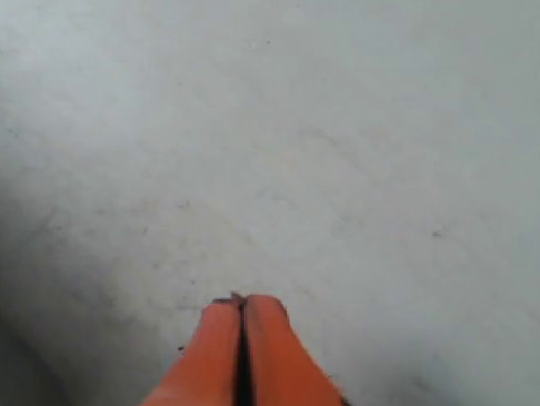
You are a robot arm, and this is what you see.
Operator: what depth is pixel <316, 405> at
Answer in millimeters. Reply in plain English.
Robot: About 77 millimeters from the camera.
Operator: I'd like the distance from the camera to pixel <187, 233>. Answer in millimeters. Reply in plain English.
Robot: 185 millimeters.
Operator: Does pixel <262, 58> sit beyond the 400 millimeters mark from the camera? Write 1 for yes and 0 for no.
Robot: 0
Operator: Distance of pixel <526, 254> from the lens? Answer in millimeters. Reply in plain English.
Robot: It's 176 millimeters away.
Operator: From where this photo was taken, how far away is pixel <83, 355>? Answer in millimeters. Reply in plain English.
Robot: Somewhere near 183 millimeters.
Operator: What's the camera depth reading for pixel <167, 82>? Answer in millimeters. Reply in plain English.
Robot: 190 millimeters from the camera.
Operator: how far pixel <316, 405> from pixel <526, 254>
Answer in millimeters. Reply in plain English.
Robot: It comes to 124 millimeters.
